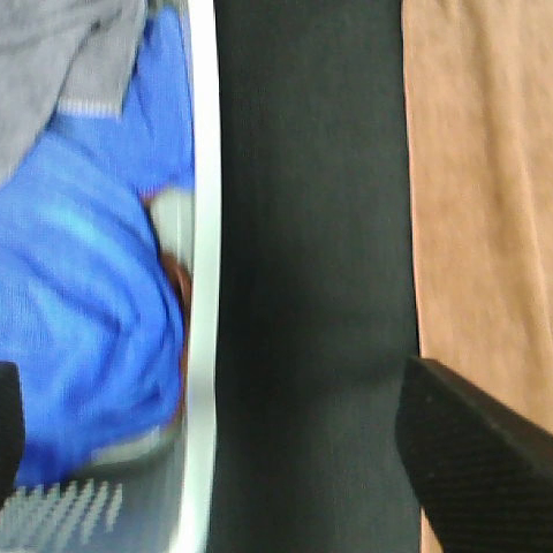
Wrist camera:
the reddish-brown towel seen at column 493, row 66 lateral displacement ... Right 21 cm.
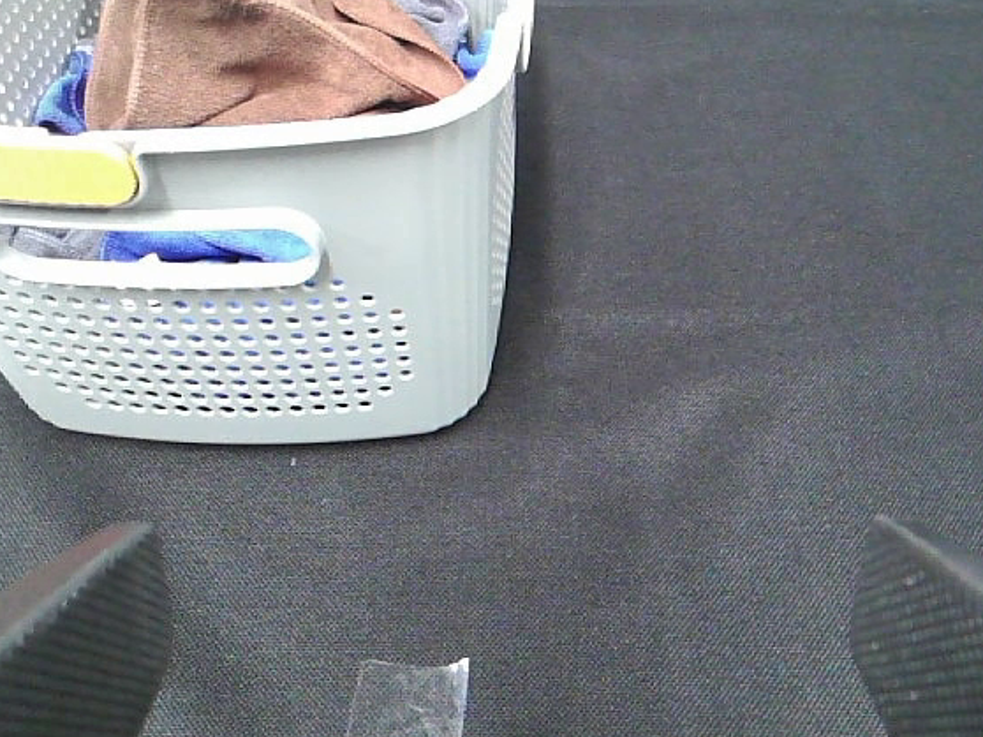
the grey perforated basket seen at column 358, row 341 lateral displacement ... Left 6 cm.
